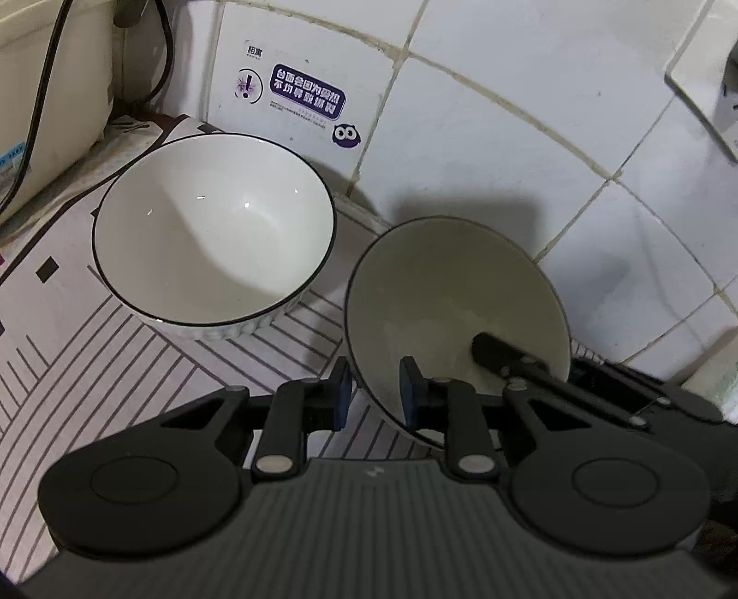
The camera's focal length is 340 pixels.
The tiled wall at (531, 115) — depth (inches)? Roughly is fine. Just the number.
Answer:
7
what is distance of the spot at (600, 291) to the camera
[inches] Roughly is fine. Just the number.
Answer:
9
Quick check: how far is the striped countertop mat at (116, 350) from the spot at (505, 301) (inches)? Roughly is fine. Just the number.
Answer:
8
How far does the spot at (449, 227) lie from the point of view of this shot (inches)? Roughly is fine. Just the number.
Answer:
7
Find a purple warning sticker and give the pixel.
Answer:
(307, 90)
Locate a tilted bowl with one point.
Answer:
(443, 295)
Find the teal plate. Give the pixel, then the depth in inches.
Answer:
Not in the image.
